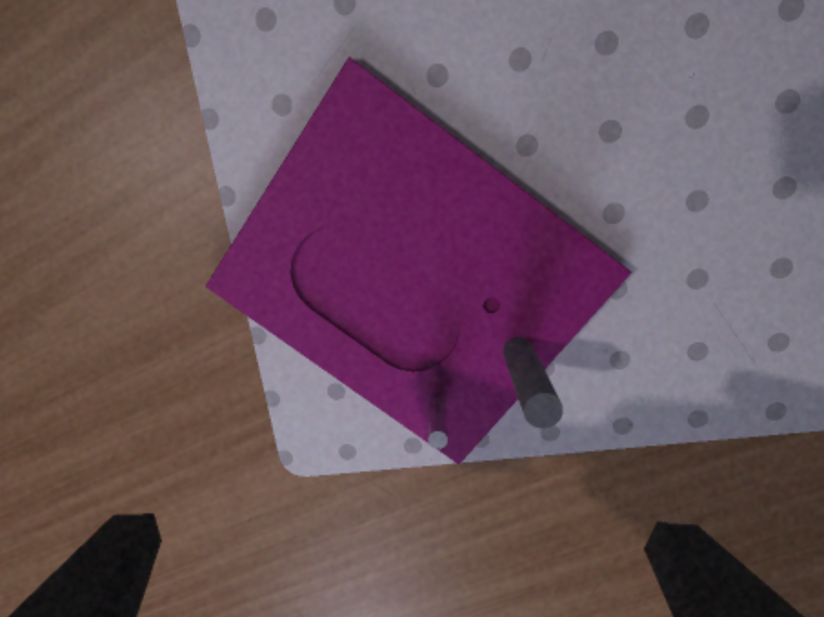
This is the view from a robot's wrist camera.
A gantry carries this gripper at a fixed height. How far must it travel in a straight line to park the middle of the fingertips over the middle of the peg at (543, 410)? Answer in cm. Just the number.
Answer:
3.9
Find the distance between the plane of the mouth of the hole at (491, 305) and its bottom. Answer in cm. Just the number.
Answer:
0.3
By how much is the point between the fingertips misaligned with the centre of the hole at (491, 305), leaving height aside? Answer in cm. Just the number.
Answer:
3.5
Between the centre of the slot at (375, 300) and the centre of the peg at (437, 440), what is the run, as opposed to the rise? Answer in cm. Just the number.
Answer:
5.0
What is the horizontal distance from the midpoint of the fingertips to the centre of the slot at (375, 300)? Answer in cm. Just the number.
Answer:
2.7
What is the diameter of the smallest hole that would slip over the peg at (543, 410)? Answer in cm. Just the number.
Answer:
1.2
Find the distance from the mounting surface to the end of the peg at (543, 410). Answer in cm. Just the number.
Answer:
5.7
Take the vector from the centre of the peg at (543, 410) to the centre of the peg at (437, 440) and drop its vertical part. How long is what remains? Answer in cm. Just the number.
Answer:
3.9
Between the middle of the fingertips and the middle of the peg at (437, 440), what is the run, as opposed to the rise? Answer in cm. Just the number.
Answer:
2.4
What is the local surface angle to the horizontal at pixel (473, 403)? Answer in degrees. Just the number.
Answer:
0
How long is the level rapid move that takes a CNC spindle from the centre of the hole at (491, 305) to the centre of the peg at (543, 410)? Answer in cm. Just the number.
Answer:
2.1
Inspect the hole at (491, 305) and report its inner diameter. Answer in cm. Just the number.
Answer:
0.6
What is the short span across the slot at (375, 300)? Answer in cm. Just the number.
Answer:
3.7
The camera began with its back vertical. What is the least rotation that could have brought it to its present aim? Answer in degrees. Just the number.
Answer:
75
